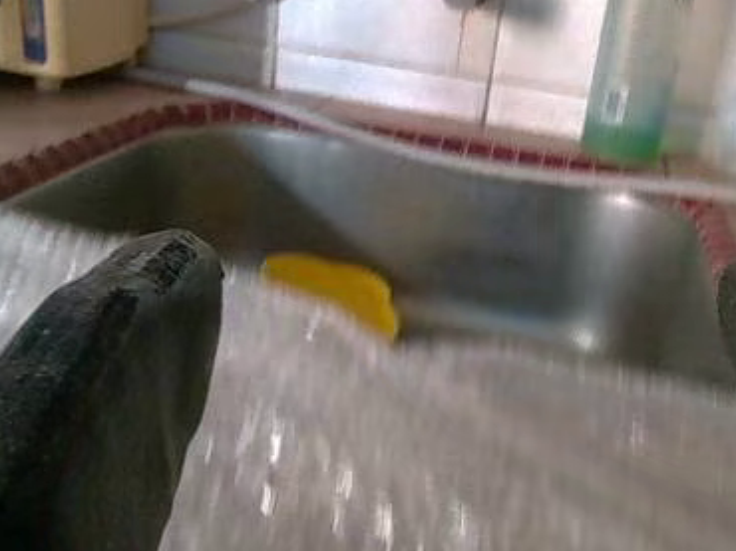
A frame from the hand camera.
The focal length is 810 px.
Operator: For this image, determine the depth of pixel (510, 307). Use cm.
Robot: 62.7 cm.
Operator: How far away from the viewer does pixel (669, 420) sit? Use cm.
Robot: 24.8 cm.
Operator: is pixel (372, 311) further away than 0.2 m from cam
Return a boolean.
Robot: True
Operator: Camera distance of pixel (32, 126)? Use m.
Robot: 0.527 m.
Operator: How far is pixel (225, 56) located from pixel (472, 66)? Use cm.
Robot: 22.0 cm.
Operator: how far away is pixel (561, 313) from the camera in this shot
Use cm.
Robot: 61.2 cm.
